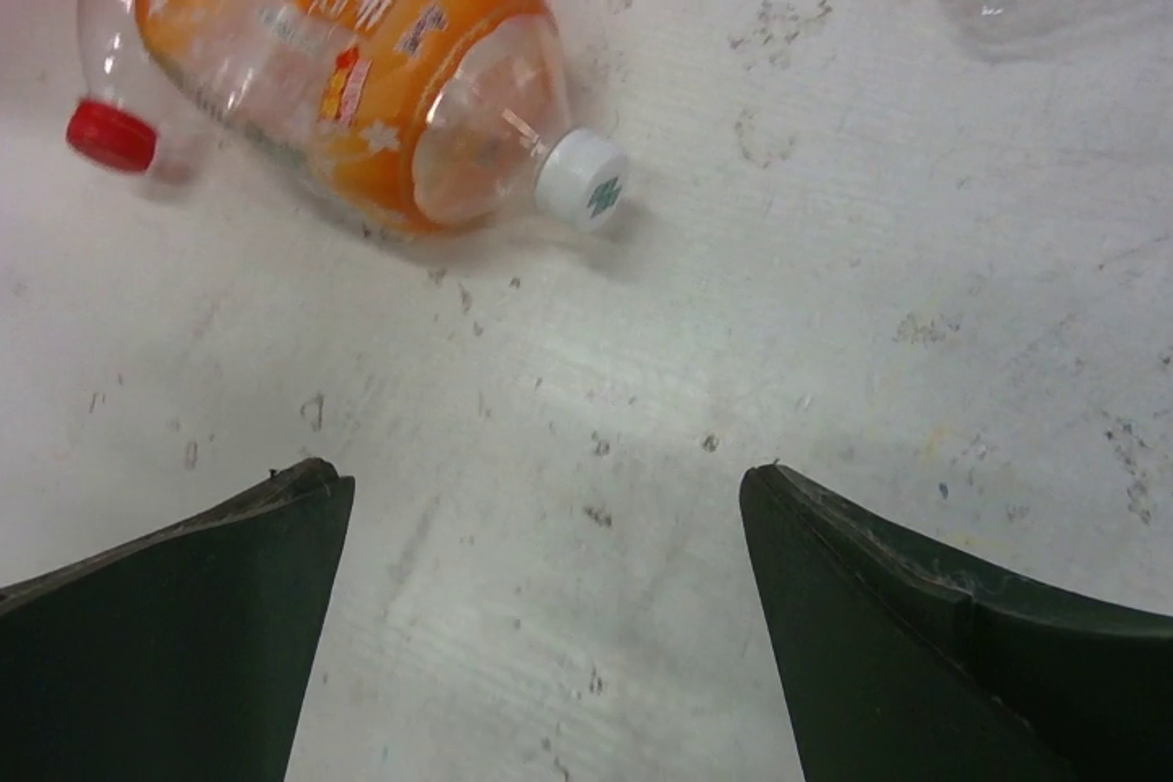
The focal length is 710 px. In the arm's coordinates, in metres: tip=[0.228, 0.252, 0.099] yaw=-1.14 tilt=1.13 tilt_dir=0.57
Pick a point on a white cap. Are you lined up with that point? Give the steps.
White cap: at (585, 170)
Where the gripper would land if lowered straight down: (625, 508)
Error right in the image ≈ -0.001 m
Error up in the image ≈ 0.098 m
Image right, in the arm's axes = (cos(yaw), sin(yaw)) = (cos(-1.14), sin(-1.14)) = (0.418, -0.909)
Image up, in the arm's axes = (-sin(yaw), cos(yaw)) = (0.909, 0.418)
Move = error right · image right + error up · image up = -0.001 · (0.418, -0.909) + 0.098 · (0.909, 0.418) = (0.089, 0.042) m
Target = tip + move = (0.228, 0.252) + (0.089, 0.042) = (0.317, 0.294) m
Length of the move = √(0.089² + 0.042²) = 0.098 m
Lined up (within 0.02 m)? 0.098 ≥ 0.02, so no
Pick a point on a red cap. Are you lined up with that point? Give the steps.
Red cap: at (109, 137)
Where the gripper would land if lowered straight down: (625, 508)
Error right in the image ≈ -0.209 m
Error up in the image ≈ 0.154 m
Image right, in the arm's axes = (cos(yaw), sin(yaw)) = (cos(-1.14), sin(-1.14)) = (0.418, -0.909)
Image up, in the arm's axes = (-sin(yaw), cos(yaw)) = (0.909, 0.418)
Move = error right · image right + error up · image up = -0.209 · (0.418, -0.909) + 0.154 · (0.909, 0.418) = (0.053, 0.254) m
Target = tip + move = (0.228, 0.252) + (0.053, 0.254) = (0.281, 0.506) m
Length of the move = √(0.053² + 0.254²) = 0.259 m
Lined up (within 0.02 m)? 0.259 ≥ 0.02, so no
